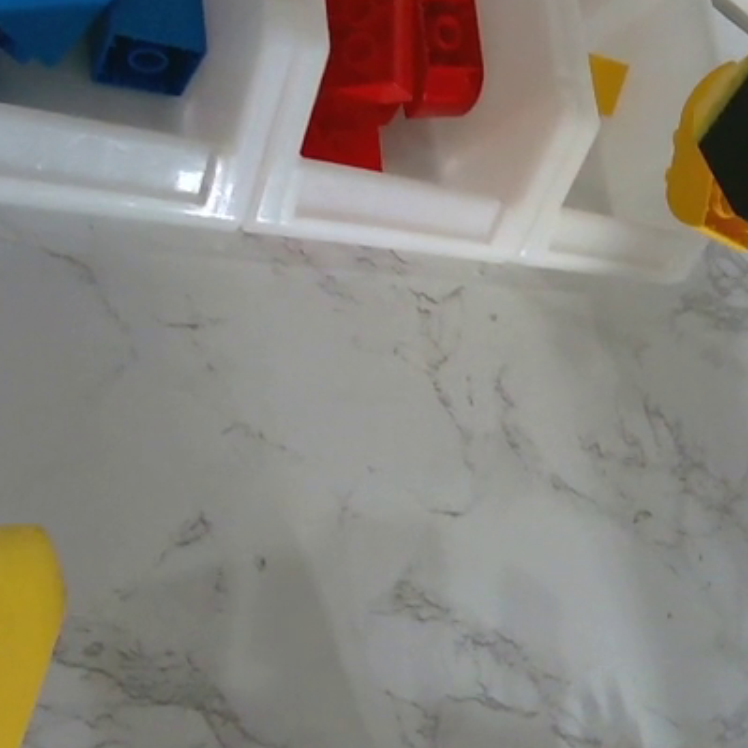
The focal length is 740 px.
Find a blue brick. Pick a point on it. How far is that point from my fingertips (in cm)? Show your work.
Where the fingertips would meet: at (428, 568), depth ~ 9.5 cm
Blue brick: at (150, 38), depth ~ 24.1 cm
Ahead = object depth - fingertip depth = 24.1 - 9.5 = 14.6 cm
Right of the fingertips ~ -9.0 cm
Down from the fingertips ~ -12.9 cm
Distance = sqrt(ahead**2 + right**2 + down**2) = sqrt(14.6**2 + (-9.0)**2 + (-12.9)**2) = 21.5 cm
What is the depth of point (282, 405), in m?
0.274
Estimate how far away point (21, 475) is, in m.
0.220
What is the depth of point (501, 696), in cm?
29.6
